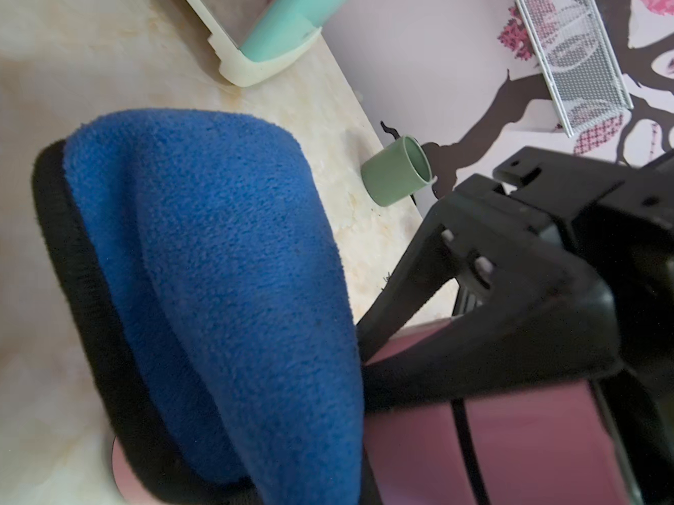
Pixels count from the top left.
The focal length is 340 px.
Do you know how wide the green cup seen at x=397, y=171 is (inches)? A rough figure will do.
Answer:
It's about 3 in across.
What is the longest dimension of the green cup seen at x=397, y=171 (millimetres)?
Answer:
Approximately 108 mm.
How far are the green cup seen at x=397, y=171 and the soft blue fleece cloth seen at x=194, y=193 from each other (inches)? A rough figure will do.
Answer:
I get 18 in.
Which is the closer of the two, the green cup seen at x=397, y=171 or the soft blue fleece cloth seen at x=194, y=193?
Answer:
The soft blue fleece cloth, by the look of it.
